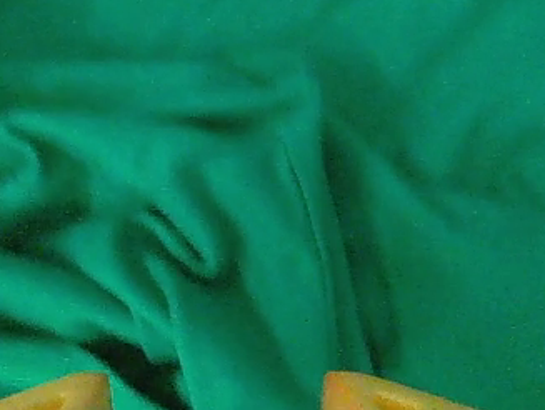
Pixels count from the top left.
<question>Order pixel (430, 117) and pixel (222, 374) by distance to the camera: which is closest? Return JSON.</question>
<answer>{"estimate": "pixel (222, 374)"}</answer>
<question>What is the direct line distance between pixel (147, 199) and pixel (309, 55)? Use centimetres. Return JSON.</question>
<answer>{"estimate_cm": 7.7}</answer>
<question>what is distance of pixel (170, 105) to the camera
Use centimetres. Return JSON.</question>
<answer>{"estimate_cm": 18.7}</answer>
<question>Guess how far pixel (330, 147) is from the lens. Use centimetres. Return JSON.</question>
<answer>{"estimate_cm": 19.1}</answer>
